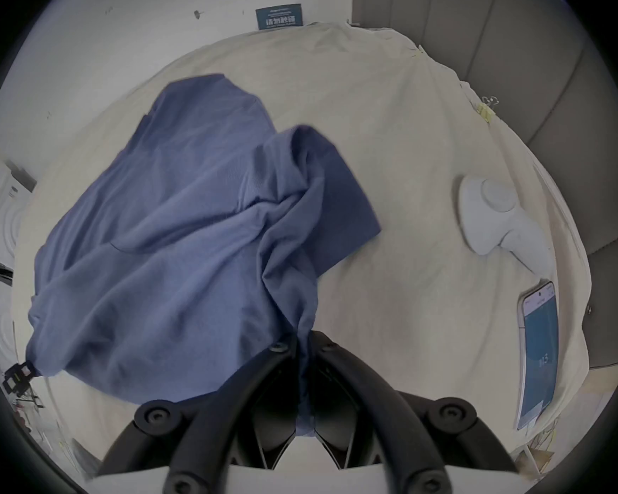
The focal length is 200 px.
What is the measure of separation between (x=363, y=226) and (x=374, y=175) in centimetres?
4.6

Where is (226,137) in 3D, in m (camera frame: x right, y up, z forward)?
(-0.081, 0.108, 0.170)

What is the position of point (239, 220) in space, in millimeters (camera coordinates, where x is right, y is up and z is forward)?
(-45, 17, 125)

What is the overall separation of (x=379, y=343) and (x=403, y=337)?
1.7 centimetres

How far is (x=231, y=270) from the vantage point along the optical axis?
0.415ft

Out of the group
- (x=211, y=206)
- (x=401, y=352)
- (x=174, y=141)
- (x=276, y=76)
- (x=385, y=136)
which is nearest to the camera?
(x=401, y=352)

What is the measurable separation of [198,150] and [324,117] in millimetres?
131

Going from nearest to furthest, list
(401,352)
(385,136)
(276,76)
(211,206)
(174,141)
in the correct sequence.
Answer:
1. (401,352)
2. (211,206)
3. (385,136)
4. (174,141)
5. (276,76)

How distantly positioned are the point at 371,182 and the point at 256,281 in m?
0.109

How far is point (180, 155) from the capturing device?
0.169m

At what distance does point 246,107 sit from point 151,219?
154 mm

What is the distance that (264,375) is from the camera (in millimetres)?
64

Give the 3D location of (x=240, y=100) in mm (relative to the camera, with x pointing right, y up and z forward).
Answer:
(-82, 175, 190)

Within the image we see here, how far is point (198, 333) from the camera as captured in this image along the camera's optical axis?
123 mm

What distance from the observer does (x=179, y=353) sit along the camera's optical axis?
119 mm

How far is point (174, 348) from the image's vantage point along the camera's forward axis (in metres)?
0.119

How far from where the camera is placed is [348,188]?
13.7cm

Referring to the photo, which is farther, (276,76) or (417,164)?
(276,76)

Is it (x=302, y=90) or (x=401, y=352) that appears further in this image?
(x=302, y=90)

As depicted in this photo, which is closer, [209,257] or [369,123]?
[209,257]

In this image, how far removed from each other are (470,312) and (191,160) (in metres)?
0.278

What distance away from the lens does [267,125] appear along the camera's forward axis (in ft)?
0.557

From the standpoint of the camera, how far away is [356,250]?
13.3cm
